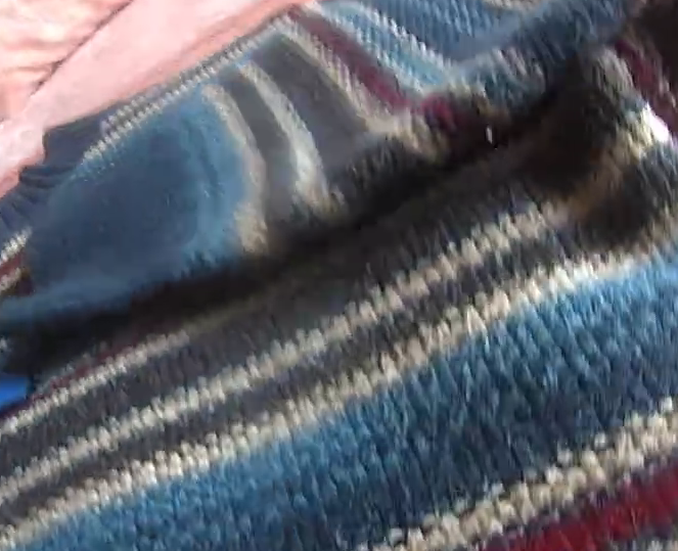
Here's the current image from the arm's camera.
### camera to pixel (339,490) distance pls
Approx. 12.0 cm.

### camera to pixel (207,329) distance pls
Approx. 17.0 cm.

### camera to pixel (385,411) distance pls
Approx. 12.7 cm.

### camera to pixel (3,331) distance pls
Approx. 18.9 cm.

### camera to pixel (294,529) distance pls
Approx. 11.8 cm.

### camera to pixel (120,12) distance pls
Approx. 54.8 cm.

